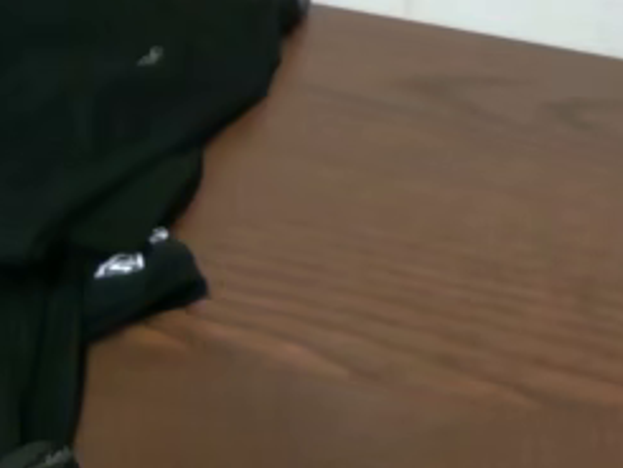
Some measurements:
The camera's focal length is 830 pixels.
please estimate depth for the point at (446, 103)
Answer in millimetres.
I'd estimate 502 mm.
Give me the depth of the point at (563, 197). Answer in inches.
I'd say 16.8 in.
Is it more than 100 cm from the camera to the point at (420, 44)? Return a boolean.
false
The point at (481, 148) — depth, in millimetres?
Approximately 461 mm.
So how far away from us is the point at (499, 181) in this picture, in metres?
The depth is 0.435 m.
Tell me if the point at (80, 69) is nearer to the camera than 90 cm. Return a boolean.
true
